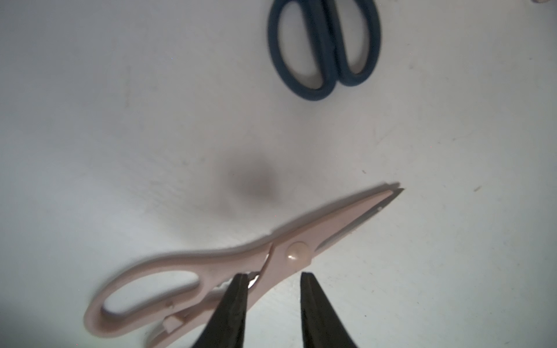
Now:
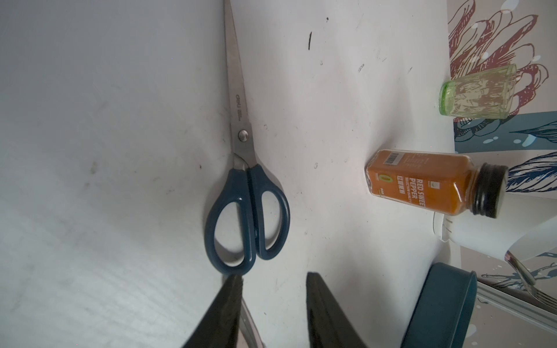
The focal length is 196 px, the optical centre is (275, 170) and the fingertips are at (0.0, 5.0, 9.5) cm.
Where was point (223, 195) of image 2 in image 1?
out of view
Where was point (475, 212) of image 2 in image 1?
out of view
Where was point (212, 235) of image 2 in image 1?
[276, 45]
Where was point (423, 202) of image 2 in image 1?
out of view
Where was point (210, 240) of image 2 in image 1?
[275, 51]
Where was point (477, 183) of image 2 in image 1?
out of view
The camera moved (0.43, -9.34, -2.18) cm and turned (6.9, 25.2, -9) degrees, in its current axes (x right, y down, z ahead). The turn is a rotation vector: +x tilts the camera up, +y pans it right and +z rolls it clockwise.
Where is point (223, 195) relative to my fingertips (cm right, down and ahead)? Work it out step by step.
Same point in image 1: out of view, so can't triangulate
Depth by eye ~ 12.5 cm
Right of the camera = (x - centre x) * depth / focal length = (223 - 275) * 12.5 / 196 = -3.3 cm
Down from the camera = (y - centre y) * depth / focal length = (195 - 170) * 12.5 / 196 = 1.6 cm
Offset = (right, down, depth) - fingertips = (-3.3, 1.6, 12.5) - (0.0, 5.0, 9.5) = (-3.3, -3.4, 3.0) cm
Between the fingers? no
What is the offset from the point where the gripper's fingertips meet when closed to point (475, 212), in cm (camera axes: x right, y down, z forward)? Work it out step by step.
Same point in image 1: out of view, so can't triangulate
Depth by eye ~ 16.7 cm
Right of the camera ~ 17.1 cm
Down from the camera ~ 3.4 cm
Offset = (right, down, depth) - fingertips = (17.1, 3.4, 16.7) - (0.0, 5.0, 9.5) = (17.1, -1.6, 7.2) cm
Between the fingers? no
